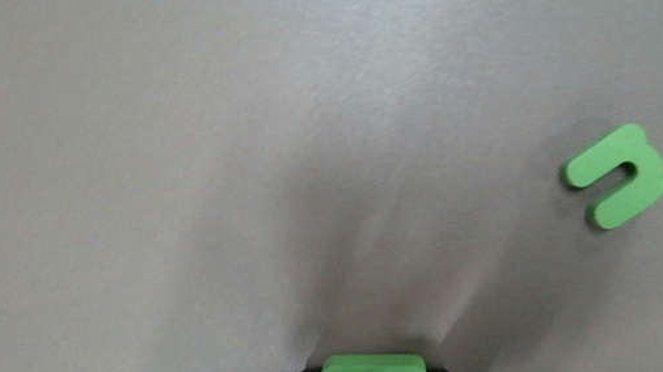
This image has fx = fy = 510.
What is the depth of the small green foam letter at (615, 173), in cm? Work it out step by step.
Physical size: about 2.3 cm
Edge pixels: (595, 143), (640, 211)
Apparent size = sqrt((640 - 595)^2 + (211 - 143)^2) = 82 px
Depth = focal length * physical size / apparent size = 510 * 2.3 / 82 = 14.3 cm
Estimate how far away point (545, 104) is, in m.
0.143
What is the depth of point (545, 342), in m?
0.153
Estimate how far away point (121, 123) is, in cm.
14.5
